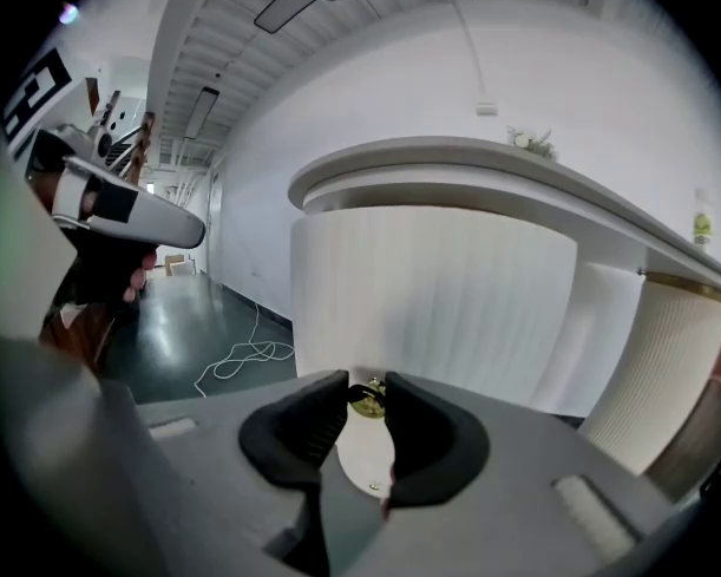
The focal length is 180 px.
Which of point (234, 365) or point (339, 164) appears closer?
point (339, 164)

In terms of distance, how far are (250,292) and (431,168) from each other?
1934mm

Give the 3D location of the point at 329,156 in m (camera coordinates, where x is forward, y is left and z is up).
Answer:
(0.131, 0.027, 0.113)

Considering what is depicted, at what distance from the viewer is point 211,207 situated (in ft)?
7.832

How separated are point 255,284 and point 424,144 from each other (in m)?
1.793

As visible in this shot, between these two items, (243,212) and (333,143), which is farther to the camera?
(243,212)

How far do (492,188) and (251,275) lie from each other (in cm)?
187.3

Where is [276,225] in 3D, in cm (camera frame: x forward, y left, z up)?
(122.6, 62.6, 46.1)

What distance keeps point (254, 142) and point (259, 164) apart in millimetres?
403

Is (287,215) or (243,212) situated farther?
(243,212)

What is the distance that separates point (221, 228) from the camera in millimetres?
2074

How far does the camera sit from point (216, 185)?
221.1 cm

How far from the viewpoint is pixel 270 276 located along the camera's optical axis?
1.363 meters

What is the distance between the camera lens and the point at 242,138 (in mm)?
1574

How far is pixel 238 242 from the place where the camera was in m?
1.696

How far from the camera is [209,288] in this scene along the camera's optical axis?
2257mm

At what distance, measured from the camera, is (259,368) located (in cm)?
95.3
